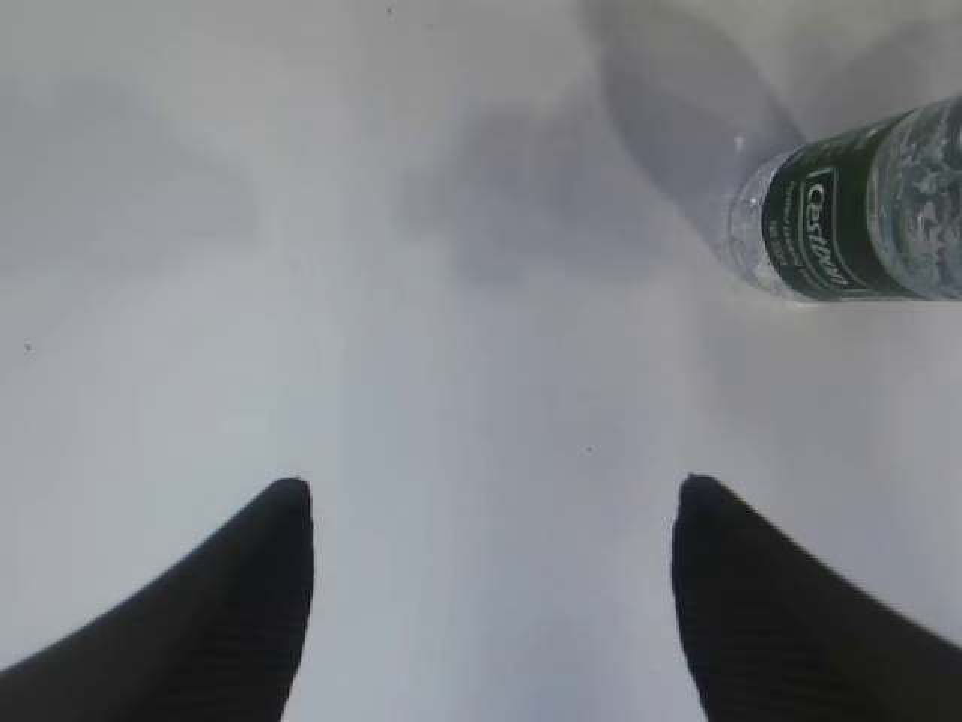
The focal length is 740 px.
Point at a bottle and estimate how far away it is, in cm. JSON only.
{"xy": [853, 217], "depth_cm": 22.7}
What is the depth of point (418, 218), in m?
0.272
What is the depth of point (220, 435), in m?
0.260
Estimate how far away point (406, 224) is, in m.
0.271
